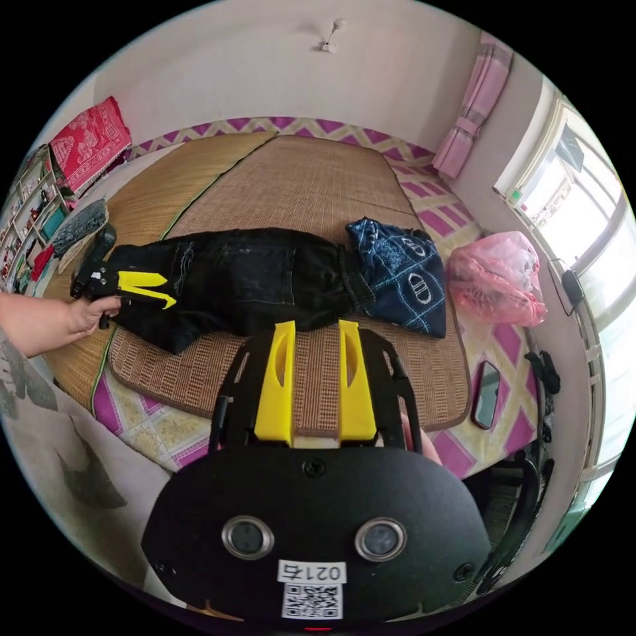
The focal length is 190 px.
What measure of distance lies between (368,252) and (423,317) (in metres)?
0.197

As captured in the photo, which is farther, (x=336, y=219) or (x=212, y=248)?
(x=336, y=219)

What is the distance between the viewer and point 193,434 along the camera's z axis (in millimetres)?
260

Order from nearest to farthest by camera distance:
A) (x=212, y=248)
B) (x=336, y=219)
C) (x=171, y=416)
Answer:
(x=171, y=416) → (x=212, y=248) → (x=336, y=219)

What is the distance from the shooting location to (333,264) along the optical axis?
0.405m

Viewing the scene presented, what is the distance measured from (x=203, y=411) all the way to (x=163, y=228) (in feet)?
1.910

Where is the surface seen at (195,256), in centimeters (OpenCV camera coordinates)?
(-31.4, -16.7, 39.5)

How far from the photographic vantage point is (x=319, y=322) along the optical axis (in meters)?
0.351

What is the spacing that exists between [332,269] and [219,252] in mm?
267

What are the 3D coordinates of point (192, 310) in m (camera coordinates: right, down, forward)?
(-0.254, -0.023, 0.324)

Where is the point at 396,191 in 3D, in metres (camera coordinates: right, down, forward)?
(0.394, -0.659, 0.764)

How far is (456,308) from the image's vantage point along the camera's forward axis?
45.9 centimetres

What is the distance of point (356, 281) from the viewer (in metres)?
0.377

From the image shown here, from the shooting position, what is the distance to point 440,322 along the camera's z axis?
397 millimetres

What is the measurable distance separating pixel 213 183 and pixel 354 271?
0.744 meters

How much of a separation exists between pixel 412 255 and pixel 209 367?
21.74 inches

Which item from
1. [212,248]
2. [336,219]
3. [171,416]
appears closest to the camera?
[171,416]

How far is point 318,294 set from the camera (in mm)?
365

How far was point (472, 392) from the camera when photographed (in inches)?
14.35

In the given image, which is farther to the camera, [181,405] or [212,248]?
[212,248]

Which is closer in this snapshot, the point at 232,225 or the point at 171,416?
the point at 171,416

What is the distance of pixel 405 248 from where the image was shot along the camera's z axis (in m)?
0.459

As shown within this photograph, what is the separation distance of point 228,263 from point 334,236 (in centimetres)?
30.3
